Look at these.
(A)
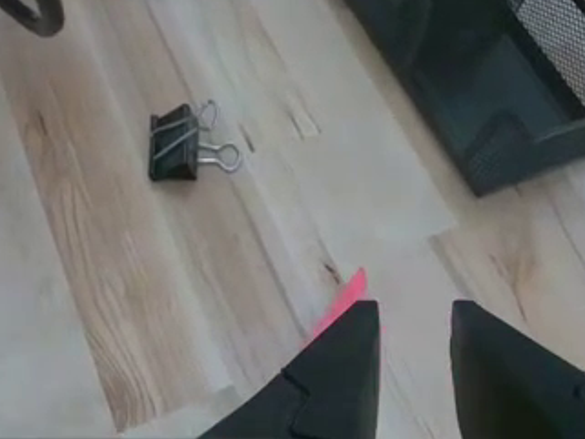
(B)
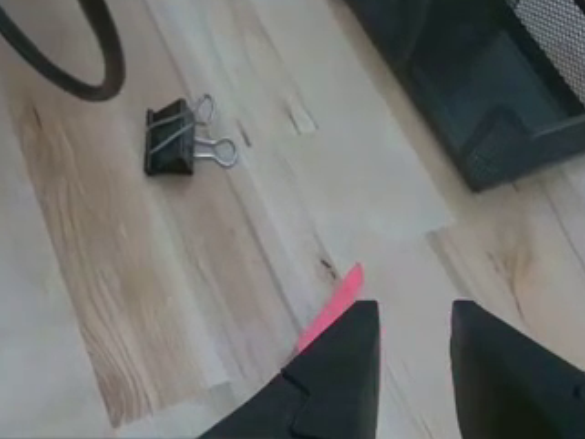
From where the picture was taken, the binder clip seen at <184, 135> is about twenty-seven centimetres away.
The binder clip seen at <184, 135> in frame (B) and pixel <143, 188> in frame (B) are three centimetres apart.
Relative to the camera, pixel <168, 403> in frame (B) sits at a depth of twenty-two centimetres.
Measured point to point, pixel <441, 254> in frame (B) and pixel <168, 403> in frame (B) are fourteen centimetres apart.
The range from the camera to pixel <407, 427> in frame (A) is twenty-four centimetres.
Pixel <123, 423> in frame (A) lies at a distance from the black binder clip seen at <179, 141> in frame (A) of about twelve centimetres.
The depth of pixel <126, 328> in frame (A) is twenty-four centimetres.
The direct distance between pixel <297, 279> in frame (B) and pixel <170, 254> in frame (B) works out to five centimetres.
